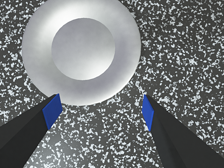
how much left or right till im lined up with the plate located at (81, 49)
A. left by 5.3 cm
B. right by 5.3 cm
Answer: A. left by 5.3 cm
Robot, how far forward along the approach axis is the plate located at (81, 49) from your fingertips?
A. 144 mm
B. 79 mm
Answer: A. 144 mm
